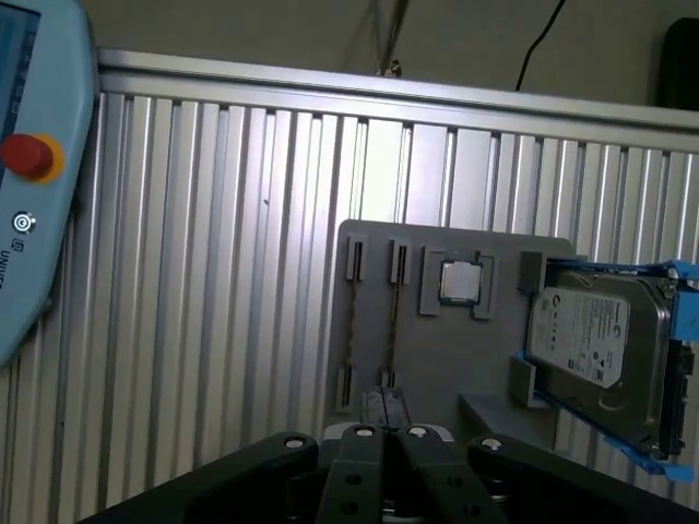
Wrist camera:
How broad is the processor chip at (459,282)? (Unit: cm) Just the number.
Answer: 3.4
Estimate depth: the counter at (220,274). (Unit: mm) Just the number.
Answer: 369
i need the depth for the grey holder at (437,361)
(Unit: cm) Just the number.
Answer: 37.4
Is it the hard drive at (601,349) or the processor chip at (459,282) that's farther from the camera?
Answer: processor chip
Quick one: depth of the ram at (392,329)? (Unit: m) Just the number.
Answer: 0.368
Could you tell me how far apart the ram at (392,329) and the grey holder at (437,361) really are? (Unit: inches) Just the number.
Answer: 2.0
